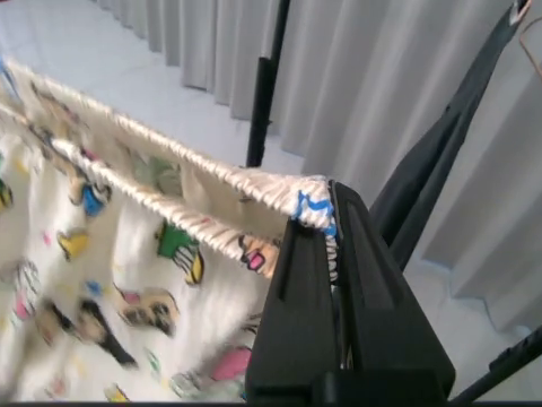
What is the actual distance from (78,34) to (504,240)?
2618 mm

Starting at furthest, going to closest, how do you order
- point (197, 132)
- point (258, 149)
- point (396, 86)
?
point (197, 132), point (396, 86), point (258, 149)

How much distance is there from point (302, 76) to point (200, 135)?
1.925 ft

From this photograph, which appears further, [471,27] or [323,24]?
[323,24]

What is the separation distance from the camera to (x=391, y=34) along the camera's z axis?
119.3cm

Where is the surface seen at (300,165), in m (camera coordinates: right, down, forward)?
(0.145, -0.182, 1.758)

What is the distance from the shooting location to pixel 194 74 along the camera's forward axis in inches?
81.94

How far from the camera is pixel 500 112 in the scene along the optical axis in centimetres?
102.3

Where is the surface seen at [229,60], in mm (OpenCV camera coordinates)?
(-204, -714, 1842)

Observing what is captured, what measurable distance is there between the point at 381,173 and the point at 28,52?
2.075 meters

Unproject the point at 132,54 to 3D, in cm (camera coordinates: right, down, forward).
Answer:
(-85.0, -91.6, 230.3)

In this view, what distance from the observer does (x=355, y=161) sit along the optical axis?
151.6cm

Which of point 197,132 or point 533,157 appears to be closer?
point 533,157

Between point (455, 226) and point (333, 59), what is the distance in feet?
2.496

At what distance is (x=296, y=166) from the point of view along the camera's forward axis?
174.8 cm

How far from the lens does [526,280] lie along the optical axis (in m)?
1.117

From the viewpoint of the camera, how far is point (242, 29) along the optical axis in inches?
65.52

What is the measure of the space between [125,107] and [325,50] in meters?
1.063

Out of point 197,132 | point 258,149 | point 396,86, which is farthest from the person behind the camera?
point 197,132

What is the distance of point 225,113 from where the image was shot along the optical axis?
1.989m

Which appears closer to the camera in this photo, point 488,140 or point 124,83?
point 488,140

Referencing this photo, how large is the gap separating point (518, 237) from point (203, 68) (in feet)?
5.649

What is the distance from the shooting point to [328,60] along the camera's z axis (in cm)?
138.5
